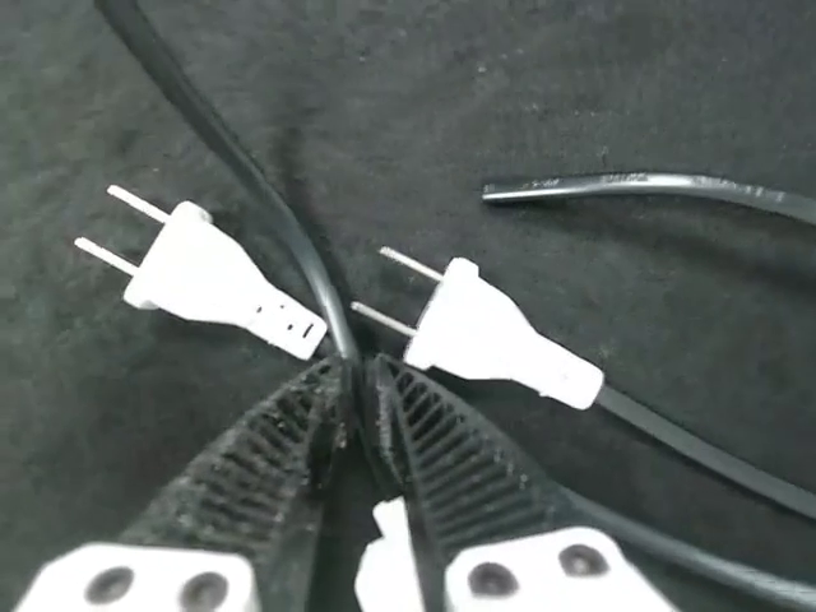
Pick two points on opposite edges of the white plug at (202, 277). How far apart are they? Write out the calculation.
Physical size ≈ 1.9 cm
Edge pixels: (190, 319), (218, 230)
Size in the image = sqrt((218 - 190)^2 + (319 - 230)^2) = 93 px
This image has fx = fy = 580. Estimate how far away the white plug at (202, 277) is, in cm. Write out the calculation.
Depth = focal length * physical size / size in the image = 580 * 1.9 / 93 = 11.8 cm
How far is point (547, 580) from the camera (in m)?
0.073
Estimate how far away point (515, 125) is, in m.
0.126
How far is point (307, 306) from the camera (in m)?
0.127
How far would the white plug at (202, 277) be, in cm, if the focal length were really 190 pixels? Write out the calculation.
Depth = focal length * physical size / size in the image = 190 * 1.9 / 93 = 3.9 cm
